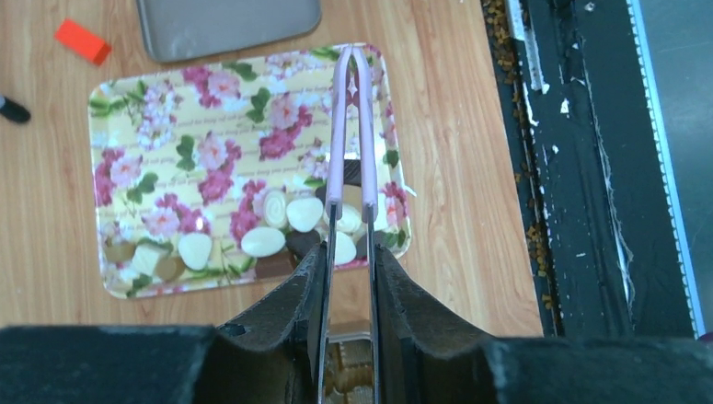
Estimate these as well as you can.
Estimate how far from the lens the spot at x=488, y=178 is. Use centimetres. 39.1 cm from the camera.
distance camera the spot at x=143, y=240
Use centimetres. Close to 38.9 cm.
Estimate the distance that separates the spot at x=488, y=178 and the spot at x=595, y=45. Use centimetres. Close to 17.4 cm.
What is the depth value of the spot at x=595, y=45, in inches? 15.7 in from the camera.
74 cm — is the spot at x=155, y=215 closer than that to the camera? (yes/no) Yes
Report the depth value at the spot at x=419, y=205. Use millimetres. I'd say 390 mm.
